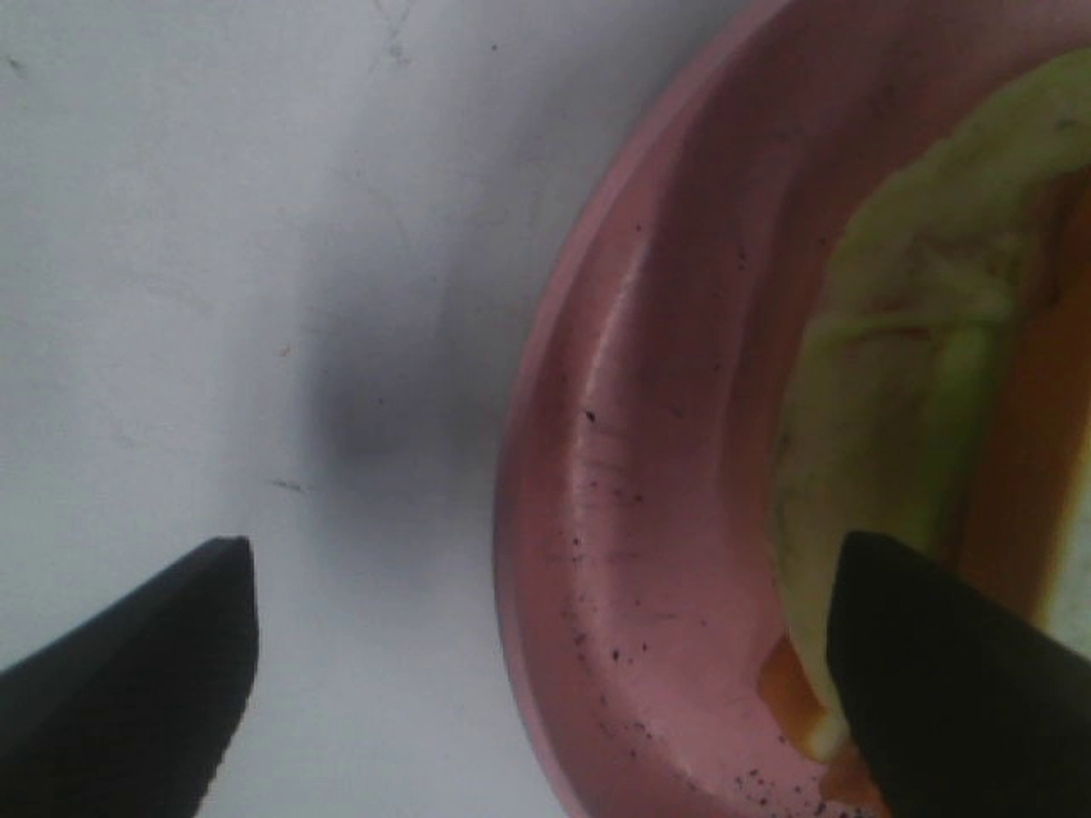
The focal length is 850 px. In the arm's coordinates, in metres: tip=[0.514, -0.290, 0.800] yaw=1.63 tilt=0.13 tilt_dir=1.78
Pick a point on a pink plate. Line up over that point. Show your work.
Pink plate: pixel (631, 510)
Going straight down, the gripper lands at: (513, 471)
Gap right in the picture ≈ 0.022 m
Gap up in the picture ≈ -0.009 m
Picture right, in the arm's axes = (cos(yaw), sin(yaw)) = (cos(1.63), sin(1.63)) = (-0.059, 0.998)
Picture up, in the arm's axes = (-sin(yaw), cos(yaw)) = (-0.998, -0.059)
Move = gap right × picture right + gap up × picture up = 0.022 × (-0.059, 0.998) + (-0.009) × (-0.998, -0.059) = (0.008, 0.022) m
Goal = tip + move = (0.514, -0.290) + (0.008, 0.022) = (0.522, -0.268) m
Distance to move = √(0.008² + 0.022²) = 0.023 m
Already lined up (within 0.02 m)? 0.023 ≥ 0.02, so no
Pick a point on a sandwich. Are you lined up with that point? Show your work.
Sandwich: pixel (904, 374)
Going straight down, the gripper lands at: (513, 471)
Gap right in the picture ≈ 0.061 m
Gap up in the picture ≈ 0.024 m
Picture right, in the arm's axes = (cos(yaw), sin(yaw)) = (cos(1.63), sin(1.63)) = (-0.059, 0.998)
Picture up, in the arm's axes = (-sin(yaw), cos(yaw)) = (-0.998, -0.059)
Move = gap right × picture right + gap up × picture up = 0.061 × (-0.059, 0.998) + 0.024 × (-0.998, -0.059) = (-0.028, 0.059) m
Goal = tip + move = (0.514, -0.290) + (-0.028, 0.059) = (0.486, -0.231) m
Distance to move = √((-0.028)² + 0.059²) = 0.065 m
Lined up (within 0.02 m)? 0.065 ≥ 0.02, so no
